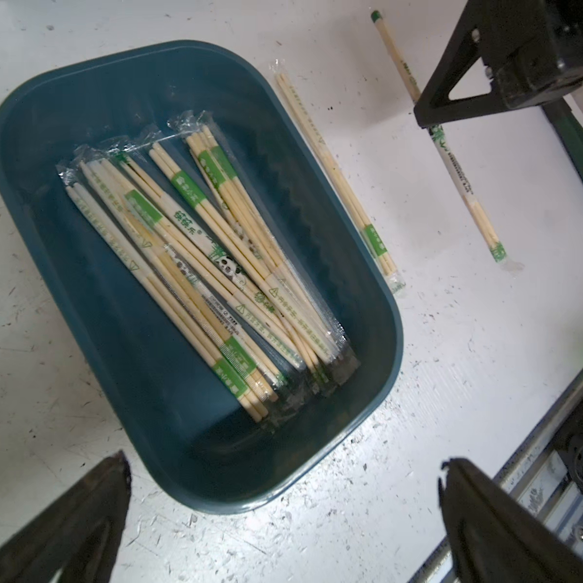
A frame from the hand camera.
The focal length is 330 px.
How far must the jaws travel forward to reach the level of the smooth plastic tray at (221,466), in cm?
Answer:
7.3 cm.
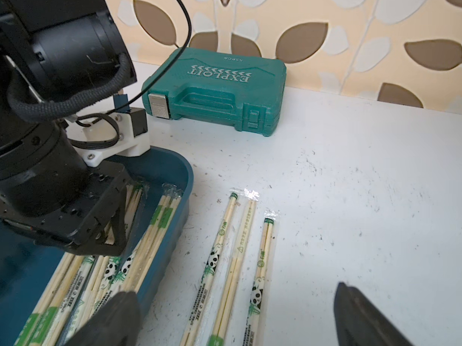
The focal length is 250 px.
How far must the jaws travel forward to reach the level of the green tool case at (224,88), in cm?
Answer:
40.0 cm.
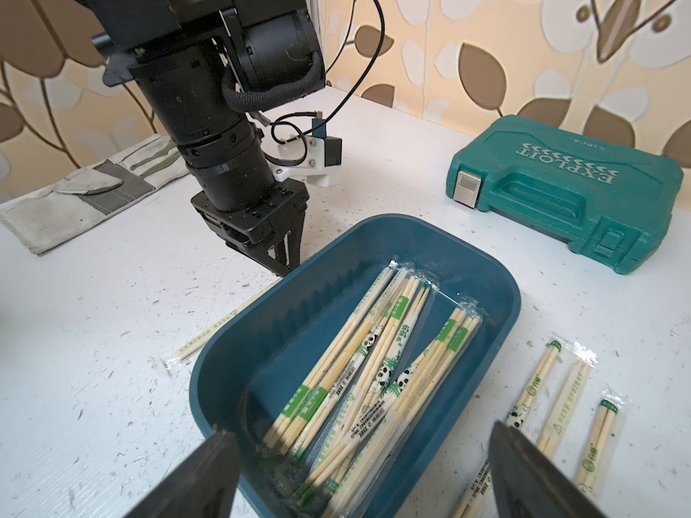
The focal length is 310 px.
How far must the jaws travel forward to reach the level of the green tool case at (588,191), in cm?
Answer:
31.2 cm.
